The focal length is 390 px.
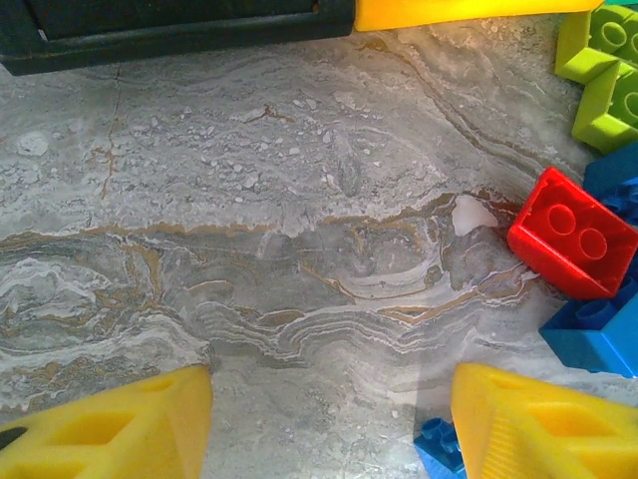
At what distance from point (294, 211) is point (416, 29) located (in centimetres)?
11.1

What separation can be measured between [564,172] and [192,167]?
17.1 centimetres

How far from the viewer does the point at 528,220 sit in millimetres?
153

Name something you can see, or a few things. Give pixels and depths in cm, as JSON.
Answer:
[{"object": "tilted red brick", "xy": [571, 235], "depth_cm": 15.6}, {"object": "loose blue brick", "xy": [593, 334], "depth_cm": 14.0}]

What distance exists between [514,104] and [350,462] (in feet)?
0.581

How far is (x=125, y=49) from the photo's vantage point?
131mm

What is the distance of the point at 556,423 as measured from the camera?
0.230ft

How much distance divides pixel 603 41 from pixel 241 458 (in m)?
0.237

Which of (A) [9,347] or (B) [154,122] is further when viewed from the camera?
(B) [154,122]

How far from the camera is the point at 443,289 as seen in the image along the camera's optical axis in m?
0.164

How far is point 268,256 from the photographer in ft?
0.504

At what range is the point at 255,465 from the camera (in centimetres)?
13.7

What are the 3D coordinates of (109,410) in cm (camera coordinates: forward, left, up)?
(7.0, 3.9, -3.1)

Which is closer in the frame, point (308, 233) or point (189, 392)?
point (189, 392)

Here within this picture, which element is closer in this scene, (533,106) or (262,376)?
(262,376)

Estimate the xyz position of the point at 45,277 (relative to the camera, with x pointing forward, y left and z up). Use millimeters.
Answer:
(138, 100, -14)

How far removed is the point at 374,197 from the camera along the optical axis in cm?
16.7

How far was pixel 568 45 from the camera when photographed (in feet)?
0.622
